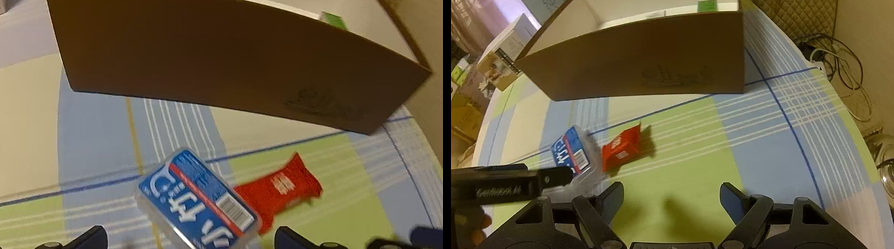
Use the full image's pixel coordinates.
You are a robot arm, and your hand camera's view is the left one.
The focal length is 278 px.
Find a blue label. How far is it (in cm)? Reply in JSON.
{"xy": [197, 204], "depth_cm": 18.8}
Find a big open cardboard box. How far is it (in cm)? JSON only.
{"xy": [217, 63], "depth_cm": 21.4}
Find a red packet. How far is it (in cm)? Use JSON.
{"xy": [279, 191], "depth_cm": 20.7}
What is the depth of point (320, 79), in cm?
21.6
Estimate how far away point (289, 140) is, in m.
0.261
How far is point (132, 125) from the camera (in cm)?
24.7
